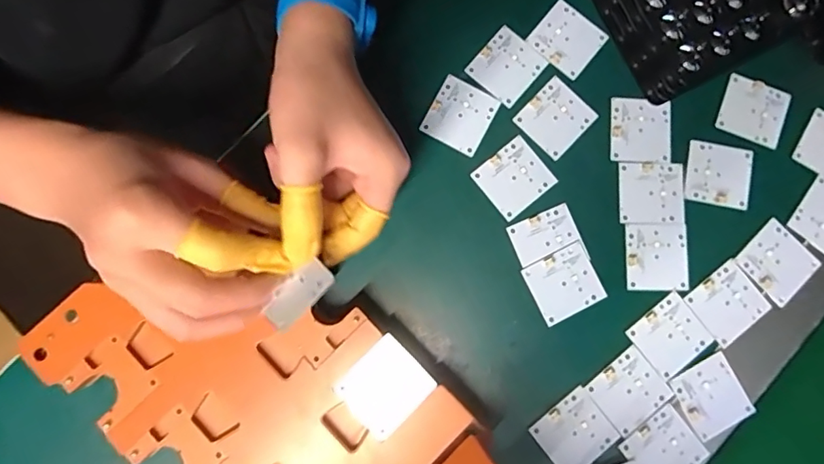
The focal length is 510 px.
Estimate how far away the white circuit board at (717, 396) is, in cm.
35.6
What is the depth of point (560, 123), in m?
0.372
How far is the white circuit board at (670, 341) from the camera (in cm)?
36.0
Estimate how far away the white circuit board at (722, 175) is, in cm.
37.4
